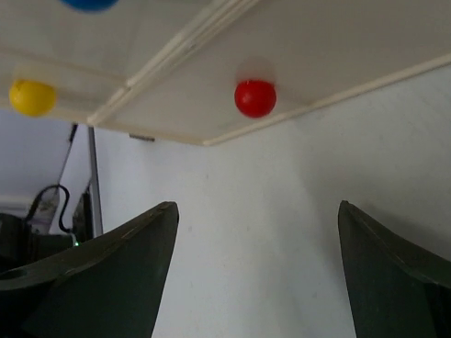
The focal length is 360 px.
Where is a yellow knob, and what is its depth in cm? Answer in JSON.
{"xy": [32, 98], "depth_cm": 16.7}
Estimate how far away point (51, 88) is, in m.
0.173
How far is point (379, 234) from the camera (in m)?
0.106
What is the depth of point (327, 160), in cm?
17.7
